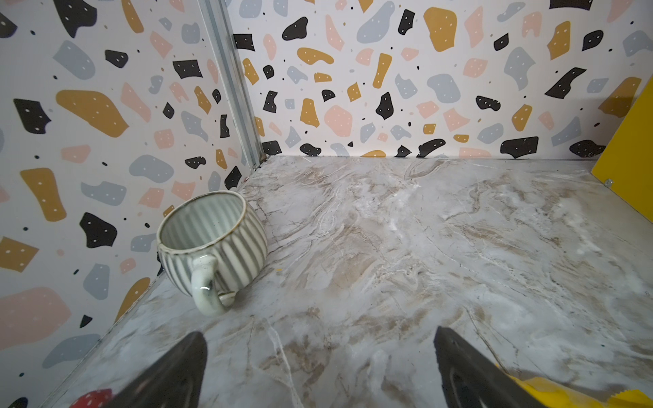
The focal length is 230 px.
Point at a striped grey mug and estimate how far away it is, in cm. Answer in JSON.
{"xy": [212, 243], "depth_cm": 19.4}
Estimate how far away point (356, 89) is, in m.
0.426
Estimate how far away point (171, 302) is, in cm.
24.6
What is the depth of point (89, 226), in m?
0.259
